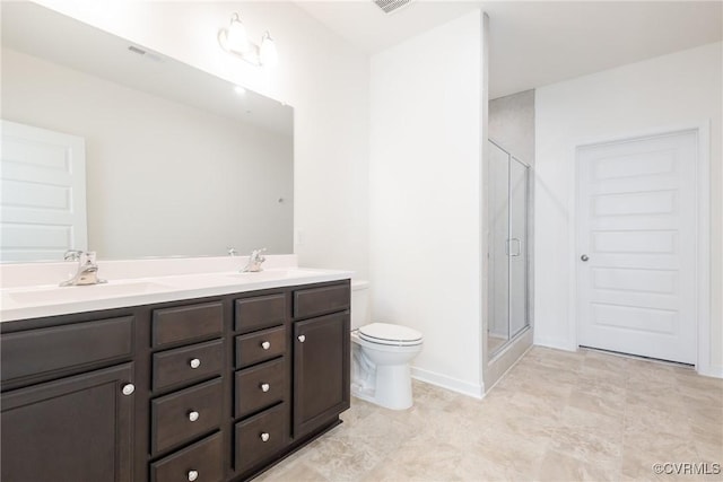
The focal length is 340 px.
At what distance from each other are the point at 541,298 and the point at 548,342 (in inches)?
17.1

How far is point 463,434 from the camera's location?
1841mm

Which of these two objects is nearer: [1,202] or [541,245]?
[1,202]

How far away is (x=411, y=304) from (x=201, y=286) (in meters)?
1.71

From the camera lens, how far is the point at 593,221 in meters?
3.26

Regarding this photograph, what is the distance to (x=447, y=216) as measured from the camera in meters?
2.47

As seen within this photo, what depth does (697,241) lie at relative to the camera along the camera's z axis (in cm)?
277

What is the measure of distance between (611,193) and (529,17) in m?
1.79

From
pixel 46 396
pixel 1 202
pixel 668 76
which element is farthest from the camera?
pixel 668 76

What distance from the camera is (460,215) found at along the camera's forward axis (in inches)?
94.7

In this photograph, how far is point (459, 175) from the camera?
242cm

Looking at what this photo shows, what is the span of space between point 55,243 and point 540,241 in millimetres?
3706

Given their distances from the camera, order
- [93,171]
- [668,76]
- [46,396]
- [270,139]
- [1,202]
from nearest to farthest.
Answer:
[46,396]
[1,202]
[93,171]
[270,139]
[668,76]

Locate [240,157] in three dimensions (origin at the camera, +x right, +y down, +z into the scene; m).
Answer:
(-0.72, -0.50, 2.04)

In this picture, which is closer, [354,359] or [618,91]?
[354,359]

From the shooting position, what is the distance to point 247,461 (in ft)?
4.61

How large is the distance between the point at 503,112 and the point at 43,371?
408 centimetres

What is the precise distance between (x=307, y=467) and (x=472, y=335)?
134 centimetres

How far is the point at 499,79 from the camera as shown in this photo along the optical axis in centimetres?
332

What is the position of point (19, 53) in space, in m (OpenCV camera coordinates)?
(-1.29, -0.71, 1.29)

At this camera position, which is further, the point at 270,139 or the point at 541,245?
the point at 541,245

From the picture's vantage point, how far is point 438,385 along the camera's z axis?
248 cm

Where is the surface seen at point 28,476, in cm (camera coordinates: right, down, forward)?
(-87, 62, 89)
